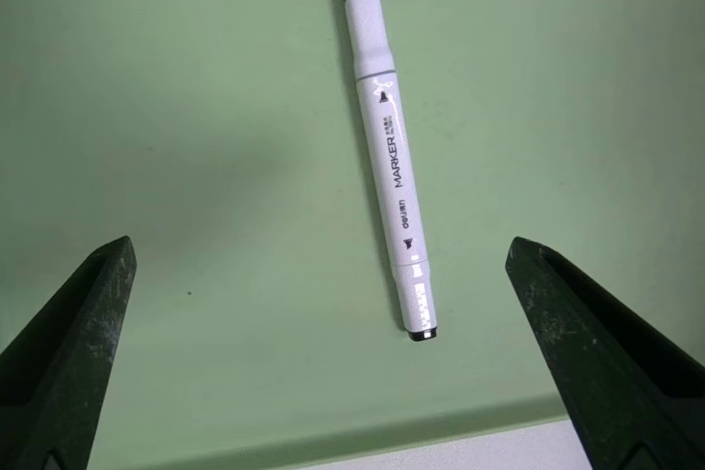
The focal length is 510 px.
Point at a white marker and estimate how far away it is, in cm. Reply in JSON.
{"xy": [391, 162], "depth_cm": 21.0}
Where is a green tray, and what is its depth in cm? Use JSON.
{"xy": [94, 140], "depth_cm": 21.3}
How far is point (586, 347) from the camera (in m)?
0.09
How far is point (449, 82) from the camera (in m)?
0.22
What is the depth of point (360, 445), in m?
0.24
